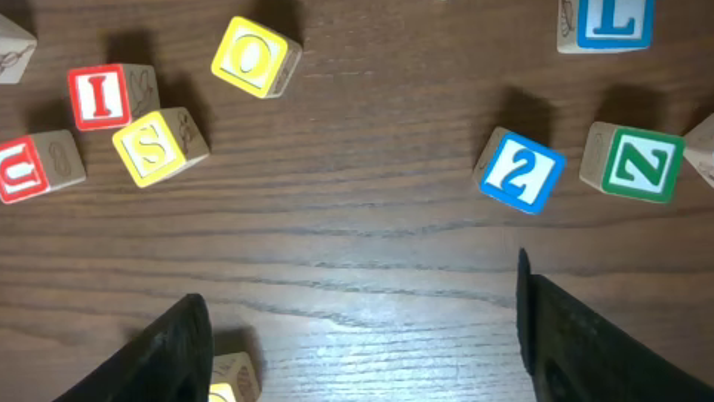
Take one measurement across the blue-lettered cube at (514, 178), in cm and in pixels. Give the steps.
Physical span ~ 3.0 cm
Opposite edges: (503, 203), (532, 141)
Apparent span = sqrt((532 - 503)**2 + (203 - 141)**2) = 68 px
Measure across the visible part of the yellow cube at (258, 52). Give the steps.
Physical span ~ 3.0 cm
Opposite edges: (242, 88), (270, 29)
Apparent span = sqrt((270 - 242)**2 + (88 - 29)**2) = 65 px
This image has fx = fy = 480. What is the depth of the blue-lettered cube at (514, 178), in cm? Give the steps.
Distance = focal length * physical span / apparent span = 480 * 3.0 / 68 = 21.2 cm
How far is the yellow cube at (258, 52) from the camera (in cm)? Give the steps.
Distance = focal length * physical span / apparent span = 480 * 3.0 / 65 = 22.2 cm
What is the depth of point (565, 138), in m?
0.239
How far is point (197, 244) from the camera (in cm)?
27.2
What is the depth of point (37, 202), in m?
0.282
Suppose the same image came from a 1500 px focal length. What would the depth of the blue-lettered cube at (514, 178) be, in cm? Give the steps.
Distance = focal length * physical span / apparent span = 1500 * 3.0 / 68 = 66.2 cm
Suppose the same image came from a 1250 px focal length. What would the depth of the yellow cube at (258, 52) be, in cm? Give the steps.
Distance = focal length * physical span / apparent span = 1250 * 3.0 / 65 = 57.7 cm
